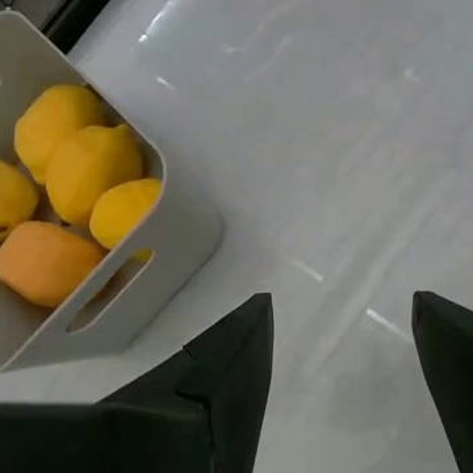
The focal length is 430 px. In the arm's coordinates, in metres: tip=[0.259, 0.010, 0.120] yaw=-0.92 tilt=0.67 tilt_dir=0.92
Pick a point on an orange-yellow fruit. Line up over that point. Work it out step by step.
Orange-yellow fruit: at (47, 258)
Spot straight below the gripper: (370, 344)
Offset right in the picture ≈ -0.179 m
Offset up in the picture ≈ 0.049 m
Picture right, in the arm's axes = (cos(yaw), sin(yaw)) = (cos(-0.92), sin(-0.92)) = (0.606, -0.796)
Picture up, in the arm's axes = (-sin(yaw), cos(yaw)) = (0.796, 0.606)
Move = offset right · picture right + offset up · picture up = -0.179 · (0.606, -0.796) + 0.049 · (0.796, 0.606) = (-0.069, 0.172) m
Target = tip + move = (0.259, 0.010) + (-0.069, 0.172) = (0.190, 0.182) m
Length of the move = √((-0.069)² + 0.172²) = 0.185 m
Lined up before the move (within 0.02 m)? 0.185 ≥ 0.02, so no
